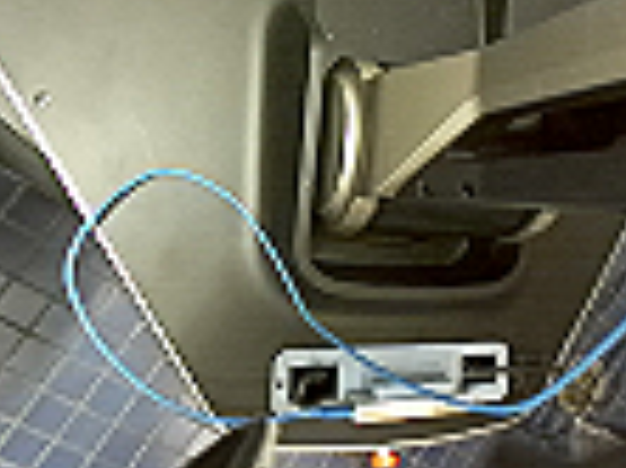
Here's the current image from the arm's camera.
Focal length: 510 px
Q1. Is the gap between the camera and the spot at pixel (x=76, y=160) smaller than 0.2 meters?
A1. no

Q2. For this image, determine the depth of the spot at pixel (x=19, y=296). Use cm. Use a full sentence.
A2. Seen from the camera, the spot at pixel (x=19, y=296) lies at a depth of 64.4 centimeters.

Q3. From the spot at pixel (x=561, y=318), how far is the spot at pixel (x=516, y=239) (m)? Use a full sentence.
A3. In the real scene, the spot at pixel (x=561, y=318) and the spot at pixel (x=516, y=239) are separated by 0.122 meters, point to point.

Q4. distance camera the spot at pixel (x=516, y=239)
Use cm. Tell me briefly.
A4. The spot at pixel (x=516, y=239) sits 41.4 centimeters from the camera.

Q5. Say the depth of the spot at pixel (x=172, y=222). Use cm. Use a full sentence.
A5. Along the camera's viewing axis, the spot at pixel (x=172, y=222) is 37.0 centimeters out.

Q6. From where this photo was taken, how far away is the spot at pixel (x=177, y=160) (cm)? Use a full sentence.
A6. The z-distance from the camera to the spot at pixel (x=177, y=160) is 37.1 centimeters.

